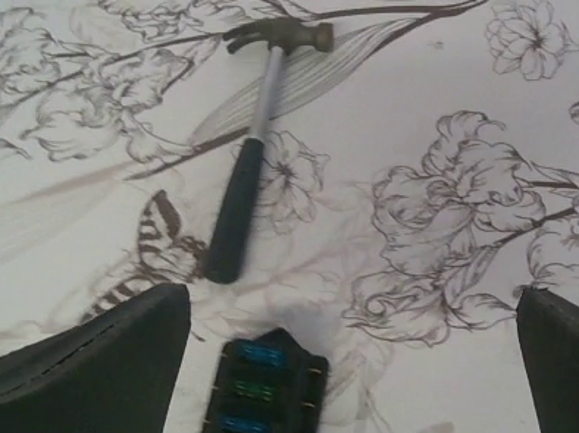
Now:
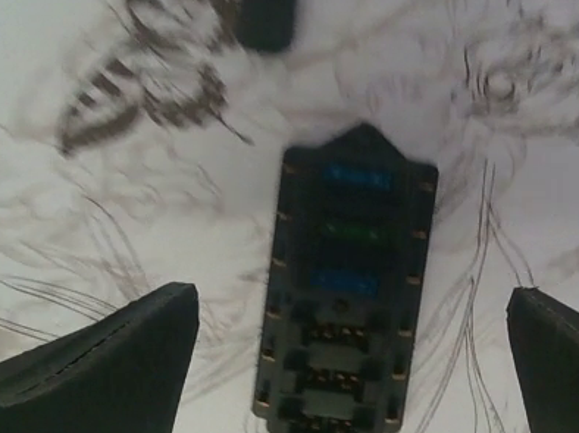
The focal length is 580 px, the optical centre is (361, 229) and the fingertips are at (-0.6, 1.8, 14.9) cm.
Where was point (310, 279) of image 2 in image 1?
[221, 424]
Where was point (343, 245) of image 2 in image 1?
[246, 400]
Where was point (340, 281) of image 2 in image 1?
[242, 425]
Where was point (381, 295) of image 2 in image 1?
out of view
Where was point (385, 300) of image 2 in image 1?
out of view
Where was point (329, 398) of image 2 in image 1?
out of view
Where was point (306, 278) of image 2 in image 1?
[221, 427]
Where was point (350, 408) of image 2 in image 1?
out of view
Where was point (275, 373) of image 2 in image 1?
out of view
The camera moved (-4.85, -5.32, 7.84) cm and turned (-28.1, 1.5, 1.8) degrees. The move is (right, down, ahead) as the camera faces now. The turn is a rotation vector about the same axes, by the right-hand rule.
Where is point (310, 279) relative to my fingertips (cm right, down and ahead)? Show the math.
In image 1: (221, 424)
Lens distortion: small
Corrected for the turn = (221, 424) rotated by (28.1, -1.5, -1.8) degrees = (212, 136)
Disparity in y = 136 − 279 = -143 px
Pixels from centre = 136 − 229 = -93 px
Depth = (focal length × move down − pixels from centre × move ahead) / disparity = (580 × (-5.32) − (-93) × 7.84) / (-143) = (-3085.6 − (-729.12)) / (-143) = -2356.48 / (-143) = 16.5 cm
Right of the camera = (x − centre x) × depth / focal length = (310 − 361) × 16.5 / 580 = -1.5 cm
Down from the camera = (y − centre y) × depth / focal length = (279 − 229) × 16.5 / 580 = 1.4 cm
Offset = (right, down, depth) − fingertips = (-1.5, 1.4, 16.5) − (-0.6, 1.8, 14.9) = (-0.9, -0.4, 1.6) cm
Would the fingertips close on that exact spot? maybe
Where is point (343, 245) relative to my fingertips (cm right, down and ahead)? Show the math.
In image 1: (246, 400)
Lens distortion: small
Corrected for the turn = (246, 400) rotated by (28.1, -1.5, -1.8) degrees = (233, 113)
Disparity in y = 113 − 245 = -132 px
Pixels from centre = 113 − 229 = -116 px
Depth = (focal length × move down − pixels from centre × move ahead) / disparity = (580 × (-5.32) − (-116) × 7.84) / (-132) = (-3085.6 − (-909.44)) / (-132) = -2176.16 / (-132) = 16.5 cm
Right of the camera = (x − centre x) × depth / focal length = (343 − 361) × 16.5 / 580 = -0.5 cm
Down from the camera = (y − centre y) × depth / focal length = (245 − 229) × 16.5 / 580 = 0.5 cm
Offset = (right, down, depth) − fingertips = (-0.5, 0.5, 16.5) − (-0.6, 1.8, 14.9) = (0.1, -1.3, 1.6) cm
Would the fingertips close on that exact spot? no
